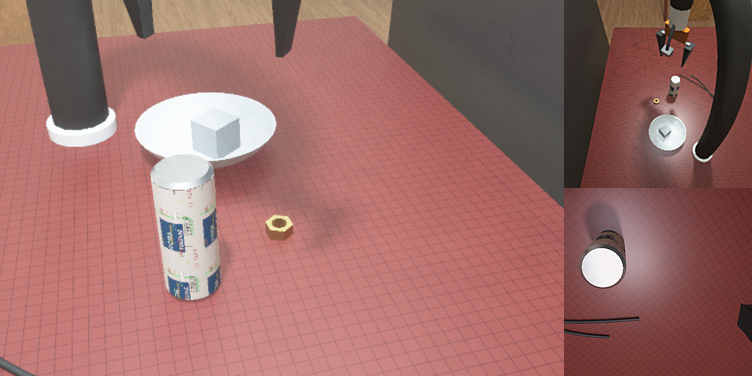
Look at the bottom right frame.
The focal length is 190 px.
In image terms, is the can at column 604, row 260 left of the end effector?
Yes.
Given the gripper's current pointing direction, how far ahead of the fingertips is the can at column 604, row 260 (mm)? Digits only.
111
